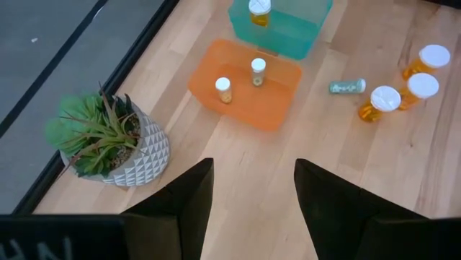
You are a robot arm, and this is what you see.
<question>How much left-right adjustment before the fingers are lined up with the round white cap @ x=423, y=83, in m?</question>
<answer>About 0.315 metres to the right, I think.</answer>
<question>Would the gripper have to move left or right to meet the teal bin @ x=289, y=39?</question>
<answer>Hmm, right.</answer>
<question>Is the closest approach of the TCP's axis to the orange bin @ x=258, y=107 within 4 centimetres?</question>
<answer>no</answer>
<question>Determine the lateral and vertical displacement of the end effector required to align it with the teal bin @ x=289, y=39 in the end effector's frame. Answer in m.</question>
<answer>Shift 0.099 metres to the right and 0.070 metres up.</answer>
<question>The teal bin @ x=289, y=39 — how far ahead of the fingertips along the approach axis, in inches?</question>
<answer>Around 15.5 inches to go.</answer>
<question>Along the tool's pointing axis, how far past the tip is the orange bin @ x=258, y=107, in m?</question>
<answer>Roughly 0.368 metres.</answer>
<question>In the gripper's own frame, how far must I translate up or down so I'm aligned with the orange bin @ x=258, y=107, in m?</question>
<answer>Move the gripper 0.060 metres down.</answer>
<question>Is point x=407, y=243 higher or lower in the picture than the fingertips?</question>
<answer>Point x=407, y=243 is lower in the picture.</answer>
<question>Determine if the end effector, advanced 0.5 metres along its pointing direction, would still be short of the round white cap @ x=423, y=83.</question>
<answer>no</answer>
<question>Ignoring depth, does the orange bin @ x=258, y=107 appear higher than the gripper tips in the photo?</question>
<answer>Yes.</answer>
